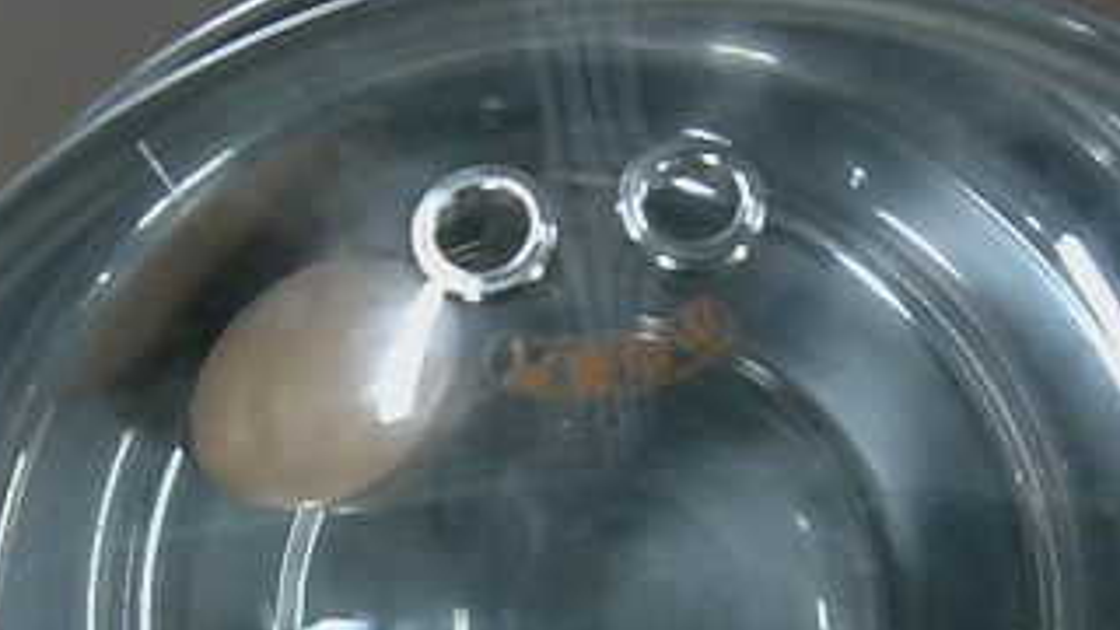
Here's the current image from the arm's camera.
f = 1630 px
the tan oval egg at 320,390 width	1.7 inches
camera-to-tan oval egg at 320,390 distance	9.8 inches
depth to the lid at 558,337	10.3 inches
